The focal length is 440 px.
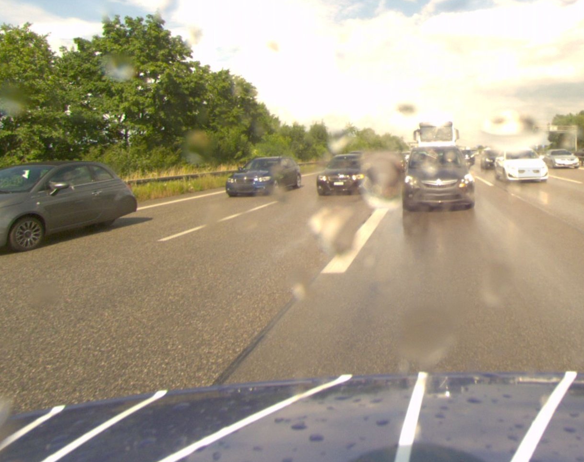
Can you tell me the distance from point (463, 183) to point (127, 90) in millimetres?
18101

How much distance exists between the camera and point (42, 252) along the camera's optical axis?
961 cm

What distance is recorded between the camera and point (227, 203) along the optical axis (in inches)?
633

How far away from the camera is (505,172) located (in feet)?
54.8

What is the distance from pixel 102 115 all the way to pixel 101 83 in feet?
5.26

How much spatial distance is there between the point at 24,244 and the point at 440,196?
7863 millimetres

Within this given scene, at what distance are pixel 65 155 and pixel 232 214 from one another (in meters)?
16.7

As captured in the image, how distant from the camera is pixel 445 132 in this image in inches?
1107

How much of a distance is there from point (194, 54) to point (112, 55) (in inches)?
144

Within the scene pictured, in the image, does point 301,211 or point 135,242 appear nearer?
point 135,242

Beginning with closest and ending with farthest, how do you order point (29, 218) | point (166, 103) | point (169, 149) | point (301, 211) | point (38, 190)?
1. point (29, 218)
2. point (38, 190)
3. point (301, 211)
4. point (169, 149)
5. point (166, 103)

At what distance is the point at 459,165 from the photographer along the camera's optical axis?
1130cm

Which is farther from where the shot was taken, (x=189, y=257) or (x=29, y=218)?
(x=29, y=218)

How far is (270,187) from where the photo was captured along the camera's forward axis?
16420mm

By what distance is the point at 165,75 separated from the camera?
2264 centimetres

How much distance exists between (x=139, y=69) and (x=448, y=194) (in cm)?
1853

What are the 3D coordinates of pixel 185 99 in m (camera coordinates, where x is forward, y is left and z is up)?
(24.38, 5.15, 6.83)

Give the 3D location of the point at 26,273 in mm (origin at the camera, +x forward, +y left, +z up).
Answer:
(8073, 3639, -515)

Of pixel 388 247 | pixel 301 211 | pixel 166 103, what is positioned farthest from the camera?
pixel 166 103

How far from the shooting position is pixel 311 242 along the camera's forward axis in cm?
834

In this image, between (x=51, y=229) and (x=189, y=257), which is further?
(x=51, y=229)

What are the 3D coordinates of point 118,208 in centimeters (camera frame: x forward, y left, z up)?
(1088, 343, 59)

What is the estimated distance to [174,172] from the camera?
81.7 ft
